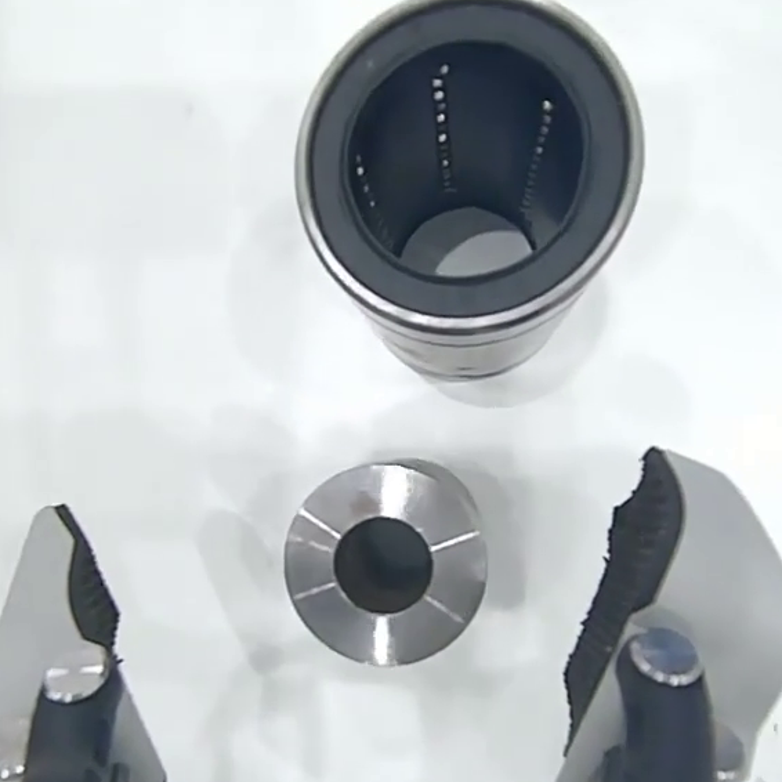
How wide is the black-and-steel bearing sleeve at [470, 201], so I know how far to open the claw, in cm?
5.1 cm
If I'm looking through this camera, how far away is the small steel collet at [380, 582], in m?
0.124 m
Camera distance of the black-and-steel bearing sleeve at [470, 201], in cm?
15.6 cm
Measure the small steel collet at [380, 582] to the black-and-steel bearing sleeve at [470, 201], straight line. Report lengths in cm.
9.5 cm
